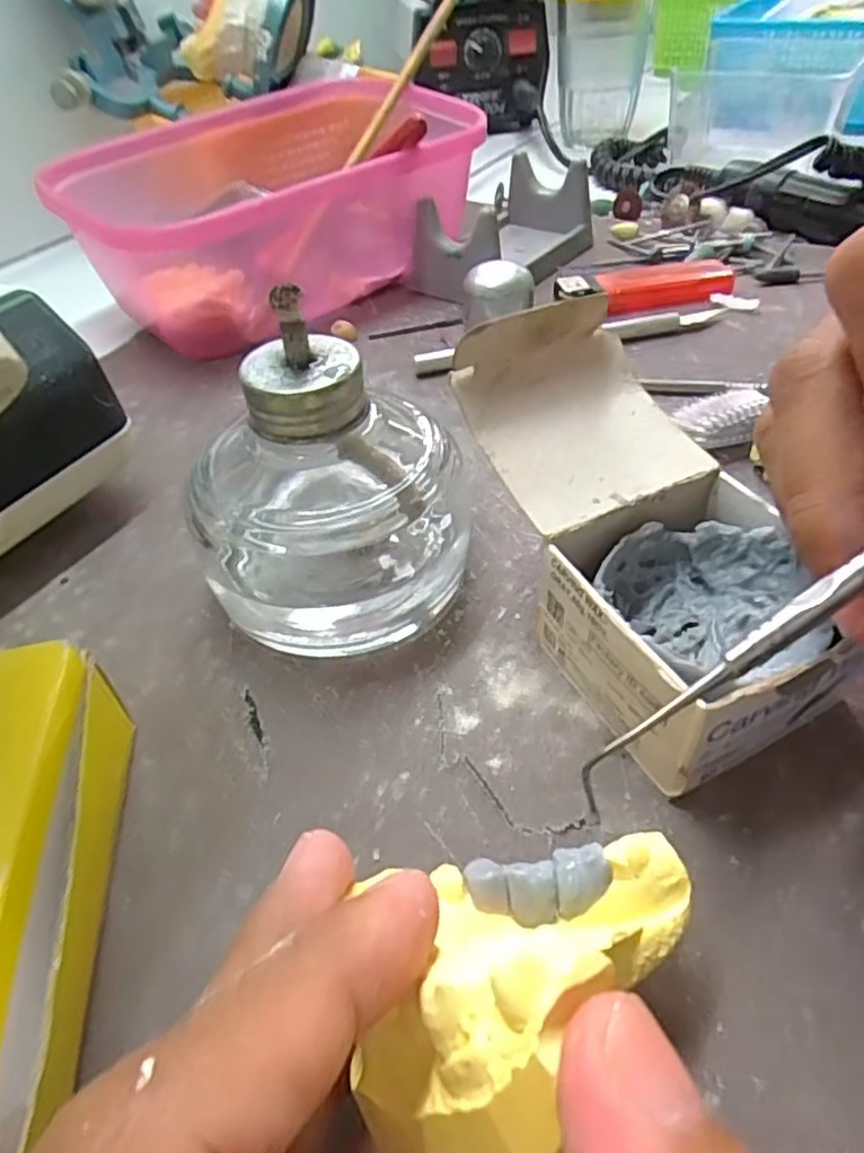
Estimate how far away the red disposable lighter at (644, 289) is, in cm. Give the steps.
Edges: (554, 299), (734, 274)
True span ≈ 8.2 cm
Apparent span = √((734 - 554)² + (299 - 274)²) = 182 px
Focal length ≈ 700 px
Distance from the camera = focal length × true span / apparent span = 700 × 8.2 / 182 = 31.5 cm
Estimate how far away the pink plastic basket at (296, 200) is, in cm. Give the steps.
Edges: (78, 246), (486, 121)
True span ≈ 21.1 cm
Apparent span = √((486 - 78)² + (246 - 121)²) = 427 px
Distance from the camera = focal length × true span / apparent span = 700 × 21.1 / 427 = 34.6 cm
